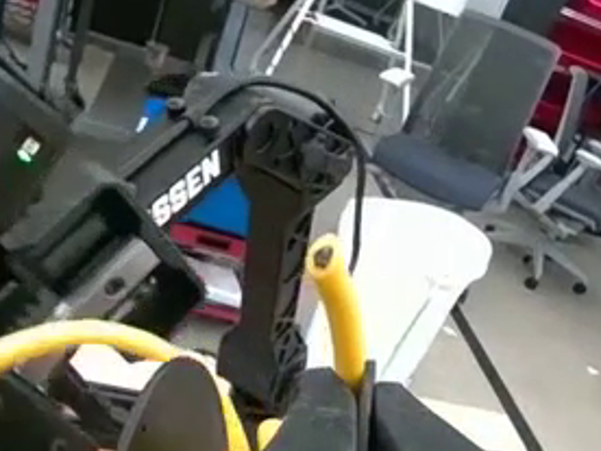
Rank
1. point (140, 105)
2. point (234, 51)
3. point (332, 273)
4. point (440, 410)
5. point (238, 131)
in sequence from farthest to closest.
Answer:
1. point (140, 105)
2. point (234, 51)
3. point (440, 410)
4. point (238, 131)
5. point (332, 273)

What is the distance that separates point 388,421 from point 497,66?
3075mm

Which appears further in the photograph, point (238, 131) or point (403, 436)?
point (238, 131)

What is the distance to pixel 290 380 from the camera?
2.179ft

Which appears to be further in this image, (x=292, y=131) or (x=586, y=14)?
(x=586, y=14)

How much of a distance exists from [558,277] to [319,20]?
7.763ft

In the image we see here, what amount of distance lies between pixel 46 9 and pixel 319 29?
2.95 metres

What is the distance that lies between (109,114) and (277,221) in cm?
230.2

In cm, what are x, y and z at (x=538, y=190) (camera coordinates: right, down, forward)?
(122.6, -17.3, 365.9)

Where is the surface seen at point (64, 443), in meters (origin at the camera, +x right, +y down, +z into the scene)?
(-0.064, 0.059, 0.187)

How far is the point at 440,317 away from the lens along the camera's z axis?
6.740ft

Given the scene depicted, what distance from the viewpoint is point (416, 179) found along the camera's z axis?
9.085ft

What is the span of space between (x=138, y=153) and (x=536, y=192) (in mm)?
3520

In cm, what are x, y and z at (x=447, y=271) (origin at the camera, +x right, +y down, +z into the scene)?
(39.0, 12.4, 187.2)

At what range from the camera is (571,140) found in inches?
143.91

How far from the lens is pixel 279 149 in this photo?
43.5cm

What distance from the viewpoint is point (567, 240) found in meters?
4.39

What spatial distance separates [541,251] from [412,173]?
1.38m

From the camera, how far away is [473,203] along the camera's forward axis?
274.3 centimetres

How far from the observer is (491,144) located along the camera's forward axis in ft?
9.91

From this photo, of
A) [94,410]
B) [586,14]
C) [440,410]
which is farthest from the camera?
[586,14]

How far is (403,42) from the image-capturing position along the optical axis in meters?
4.96

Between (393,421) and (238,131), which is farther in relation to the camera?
(238,131)
